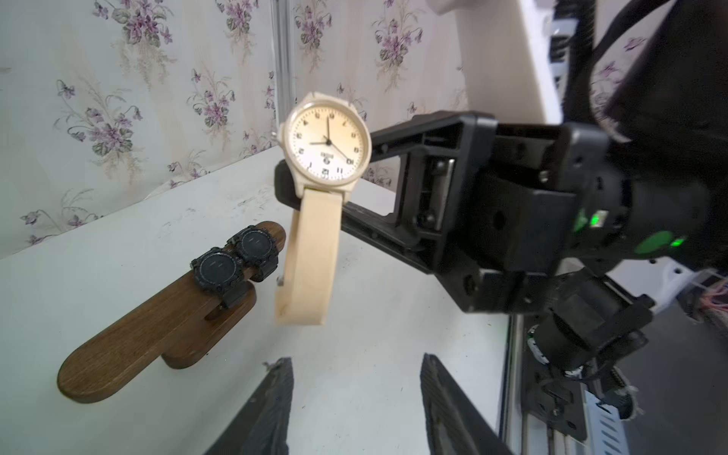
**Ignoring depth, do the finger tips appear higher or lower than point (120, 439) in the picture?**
In the picture, the finger tips appear higher than point (120, 439).

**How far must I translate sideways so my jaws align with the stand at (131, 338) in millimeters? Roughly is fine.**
For the stand at (131, 338): 218 millimeters left.

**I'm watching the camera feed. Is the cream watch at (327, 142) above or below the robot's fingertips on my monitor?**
In the photo, the cream watch at (327, 142) is above the robot's fingertips.

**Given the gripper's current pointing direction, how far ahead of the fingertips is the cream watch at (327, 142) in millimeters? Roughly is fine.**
33 millimeters more.

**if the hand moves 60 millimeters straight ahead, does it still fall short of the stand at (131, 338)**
Yep.

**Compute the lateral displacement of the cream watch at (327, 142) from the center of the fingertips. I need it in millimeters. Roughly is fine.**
It's 12 millimeters left.

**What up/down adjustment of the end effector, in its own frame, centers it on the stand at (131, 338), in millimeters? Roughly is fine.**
It's 113 millimeters down.

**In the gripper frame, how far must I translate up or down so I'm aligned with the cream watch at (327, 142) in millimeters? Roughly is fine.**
A correction of 71 millimeters up.

